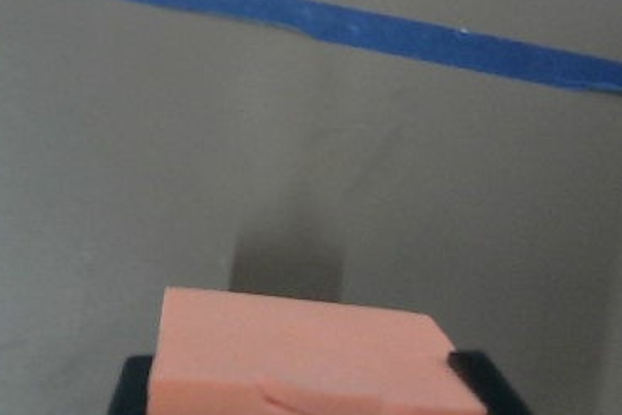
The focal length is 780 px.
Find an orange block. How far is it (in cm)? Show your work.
Location: (290, 405)
Edge pixels: (149, 400), (477, 400)
Apparent size = 477 − 149 = 328 px
True size ≈ 5.7 cm
Depth = focal length × true size ÷ apparent size = 780 × 5.7 ÷ 328 = 13.6 cm
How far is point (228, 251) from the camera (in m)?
0.206
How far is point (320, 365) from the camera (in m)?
0.145
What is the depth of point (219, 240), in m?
0.206
